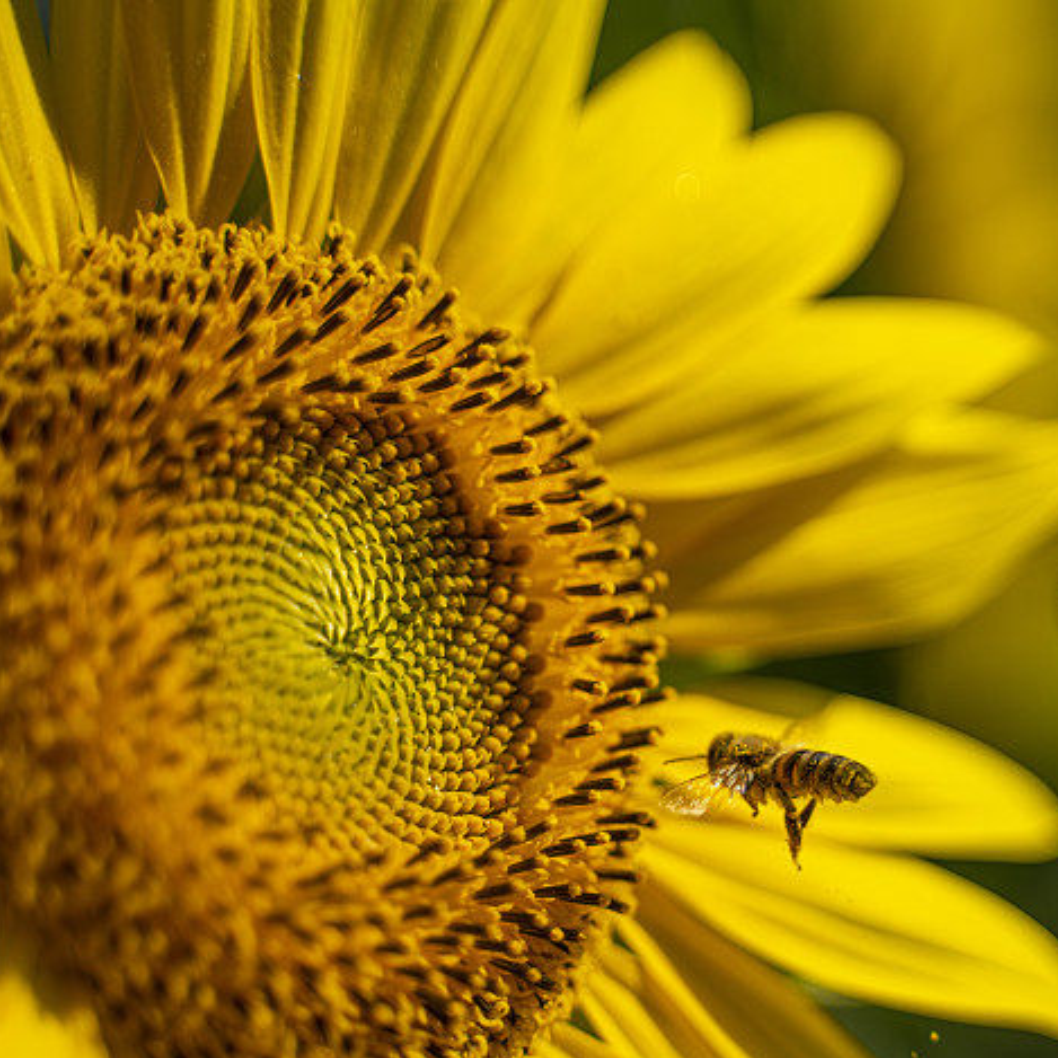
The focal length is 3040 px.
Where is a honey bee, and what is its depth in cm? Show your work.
Position in the image: (770, 779)
Endpoints: (671, 788), (876, 783)
Span in pixels = sqrt((876 - 671)**2 + (788 - 783)**2) = 205 px
True span ~ 1.5 cm
Distance from the camera = focal length * true span / span in pixels = 3040 * 1.5 / 205 = 22.2 cm
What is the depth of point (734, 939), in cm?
22.8
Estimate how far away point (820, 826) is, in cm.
23.4
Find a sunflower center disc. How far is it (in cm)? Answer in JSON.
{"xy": [271, 666], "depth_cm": 20.5}
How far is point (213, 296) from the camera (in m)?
0.204
